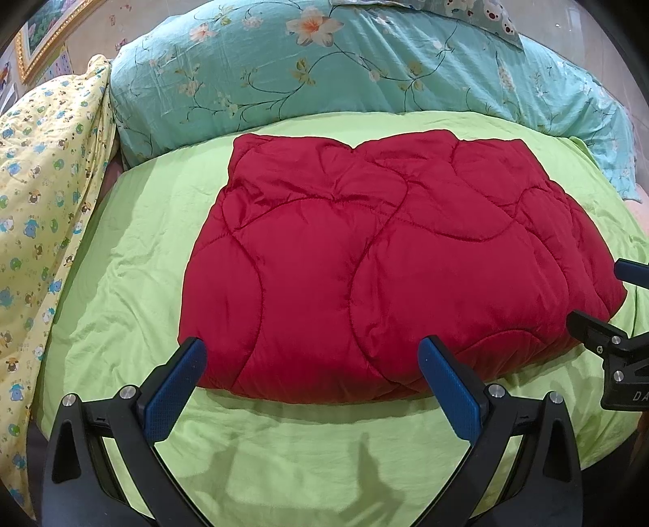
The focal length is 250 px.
Input: Could you estimate how far the spot at pixel x=140, y=253 is from the camera? Tell me briefly.
Output: The camera is 349 millimetres from the spot at pixel x=140, y=253.
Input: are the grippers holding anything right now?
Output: no, the jaws are open and don't appear to be holding anything.
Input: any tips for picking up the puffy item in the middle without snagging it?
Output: grip a thick fold gently
Input: Which is the closer of the two, the lime green sheet near x=134, y=251 or the spot at pixel x=139, y=376? Tell me briefly.
Output: The spot at pixel x=139, y=376.
Input: If I drew a straight line from the lime green sheet near x=134, y=251 to the red quilted garment near x=381, y=259, how long would it be? Tell me briefly.
Output: About 403 millimetres.
Input: Relative to the camera, is the red quilted garment near x=381, y=259 nearer than the teal floral duvet near x=324, y=65? Write 1 for yes and 0 for no.
Output: 1
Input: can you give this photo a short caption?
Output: a folded red quilted item lies on a light green sheet, with robot grippers reaching in.
